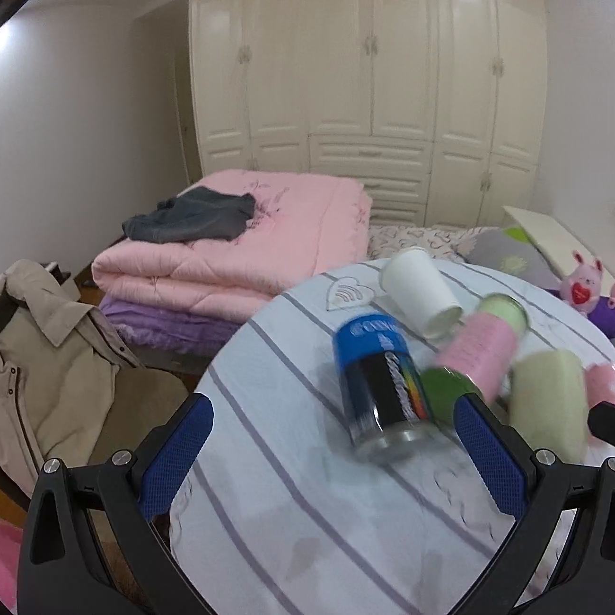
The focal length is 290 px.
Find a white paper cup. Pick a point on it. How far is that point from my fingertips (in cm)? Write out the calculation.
Where the fingertips would meet: at (330, 387), depth ≈ 13.1 cm
White paper cup: at (412, 280), depth ≈ 29.9 cm
Forward = object depth − fingertip depth = 29.9 − 13.1 = 16.8 cm
Right of the fingertips ≈ 8.6 cm
Down from the fingertips ≈ -6.7 cm
Straight-line distance = √(forward² + right² + down²) = √(16.8² + 8.6² + (-6.7)²) = 20.0 cm
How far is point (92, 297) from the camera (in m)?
1.587
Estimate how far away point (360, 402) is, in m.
0.196
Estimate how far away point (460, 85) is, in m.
1.245
